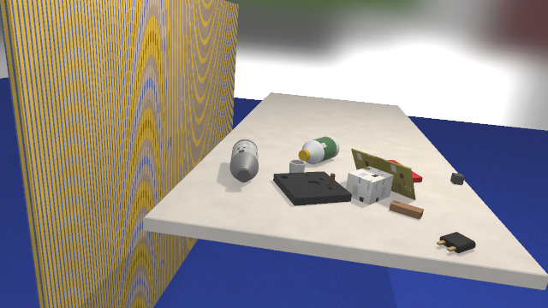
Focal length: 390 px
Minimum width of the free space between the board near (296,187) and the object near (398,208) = 8 centimeters
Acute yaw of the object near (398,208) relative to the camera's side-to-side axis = 33°
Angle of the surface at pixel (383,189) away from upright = 0°
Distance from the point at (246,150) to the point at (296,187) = 16 centimeters
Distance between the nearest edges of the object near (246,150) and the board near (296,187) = 4 centimeters
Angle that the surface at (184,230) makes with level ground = 90°
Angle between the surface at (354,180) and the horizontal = 89°
